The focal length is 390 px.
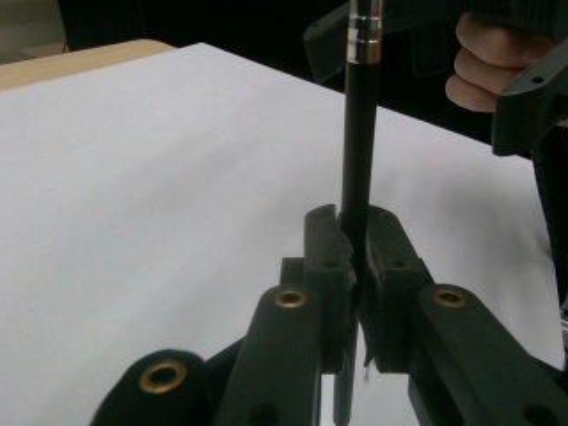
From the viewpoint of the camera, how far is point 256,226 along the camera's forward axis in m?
0.278

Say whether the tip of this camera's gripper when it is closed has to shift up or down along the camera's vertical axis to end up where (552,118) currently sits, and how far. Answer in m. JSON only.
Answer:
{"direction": "up", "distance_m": 0.036}

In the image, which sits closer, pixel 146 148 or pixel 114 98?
pixel 146 148

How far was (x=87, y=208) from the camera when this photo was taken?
0.264 metres

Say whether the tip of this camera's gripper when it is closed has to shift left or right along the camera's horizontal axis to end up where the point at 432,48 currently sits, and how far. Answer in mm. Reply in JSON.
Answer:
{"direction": "right", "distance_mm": 56}

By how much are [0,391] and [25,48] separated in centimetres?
172.3

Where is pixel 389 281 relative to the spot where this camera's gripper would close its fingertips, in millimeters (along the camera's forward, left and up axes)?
(-47, -1, -4)

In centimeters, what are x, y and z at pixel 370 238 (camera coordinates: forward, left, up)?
(7.9, -1.8, -0.5)

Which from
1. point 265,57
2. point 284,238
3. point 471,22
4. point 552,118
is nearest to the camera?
point 552,118

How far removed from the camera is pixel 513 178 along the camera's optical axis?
0.406 metres

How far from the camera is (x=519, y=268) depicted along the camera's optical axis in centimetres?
28.6

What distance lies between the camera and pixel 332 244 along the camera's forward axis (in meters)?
0.075

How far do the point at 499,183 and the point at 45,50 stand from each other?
1.767 m

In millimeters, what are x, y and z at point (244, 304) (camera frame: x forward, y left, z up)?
(223, 22, -52)

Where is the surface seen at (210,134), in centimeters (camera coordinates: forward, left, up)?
(37.1, 6.9, 7.5)

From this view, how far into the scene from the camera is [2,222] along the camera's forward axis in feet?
0.795

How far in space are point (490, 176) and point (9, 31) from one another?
1.687 meters

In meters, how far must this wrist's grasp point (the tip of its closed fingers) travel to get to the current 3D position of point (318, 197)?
0.208

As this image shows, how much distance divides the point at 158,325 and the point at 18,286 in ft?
0.250

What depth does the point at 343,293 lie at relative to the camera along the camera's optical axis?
0.221ft

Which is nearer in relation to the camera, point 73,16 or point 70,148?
point 70,148

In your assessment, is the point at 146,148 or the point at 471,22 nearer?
the point at 471,22

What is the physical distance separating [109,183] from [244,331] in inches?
6.15

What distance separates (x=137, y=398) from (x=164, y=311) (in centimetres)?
17.0

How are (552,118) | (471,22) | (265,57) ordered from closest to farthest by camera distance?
(552,118) → (471,22) → (265,57)

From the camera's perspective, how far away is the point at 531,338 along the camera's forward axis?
0.234 m

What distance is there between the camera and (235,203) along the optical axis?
0.968ft
